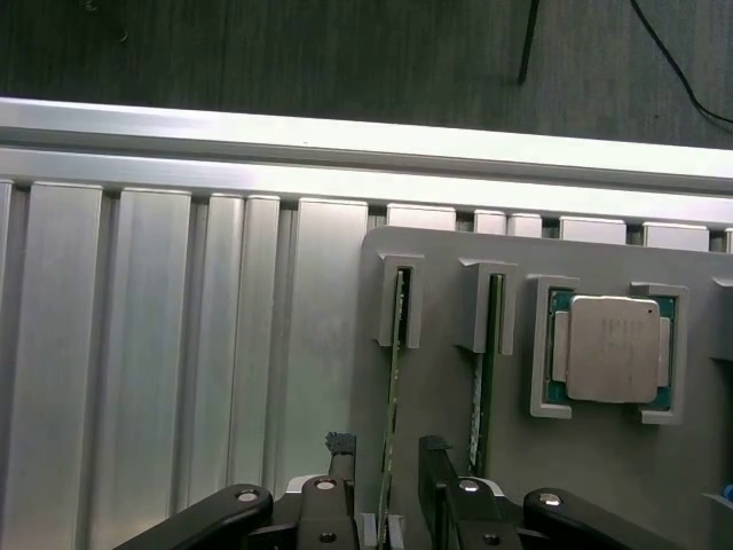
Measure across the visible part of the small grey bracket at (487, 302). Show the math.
True size ≈ 3.5 cm
Edges: (484, 352), (490, 262)
Apparent size = √((490 − 484)² + (352 − 262)²) = 90 px
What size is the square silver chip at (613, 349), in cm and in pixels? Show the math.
True size ≈ 4.3 cm
Edges: (611, 402), (616, 297)
Apparent size = √((616 − 611)² + (402 − 297)²) = 105 px
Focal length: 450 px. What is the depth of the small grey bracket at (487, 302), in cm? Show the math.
Distance from the camera = focal length × true size ÷ apparent size = 450 × 3.5 ÷ 90 = 17.5 cm
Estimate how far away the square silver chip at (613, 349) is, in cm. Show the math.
Distance from the camera = focal length × true size ÷ apparent size = 450 × 4.3 ÷ 105 = 18.4 cm
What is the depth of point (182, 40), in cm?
104.3
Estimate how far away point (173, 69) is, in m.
1.04
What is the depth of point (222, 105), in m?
1.04
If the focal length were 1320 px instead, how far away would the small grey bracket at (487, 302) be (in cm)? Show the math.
Distance from the camera = focal length × true size ÷ apparent size = 1320 × 3.5 ÷ 90 = 51.3 cm
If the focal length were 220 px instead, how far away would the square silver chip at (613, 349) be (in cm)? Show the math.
Distance from the camera = focal length × true size ÷ apparent size = 220 × 4.3 ÷ 105 = 9.0 cm
